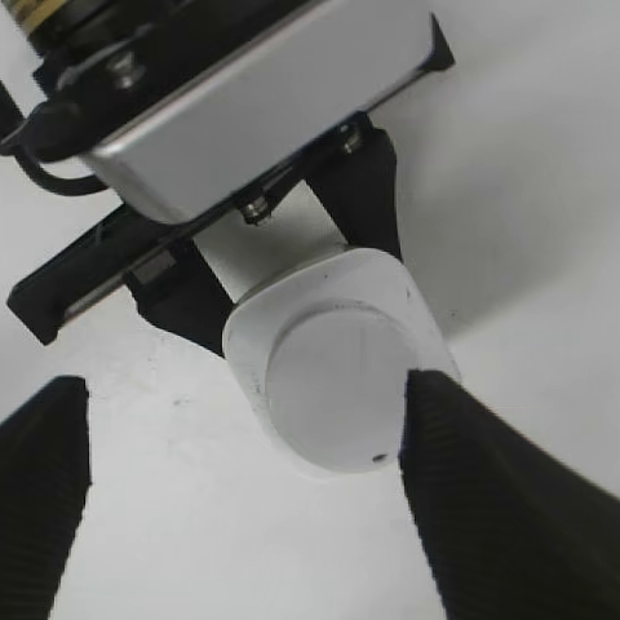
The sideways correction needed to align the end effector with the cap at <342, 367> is 22 millimetres right.
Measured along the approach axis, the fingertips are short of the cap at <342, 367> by 21 millimetres.
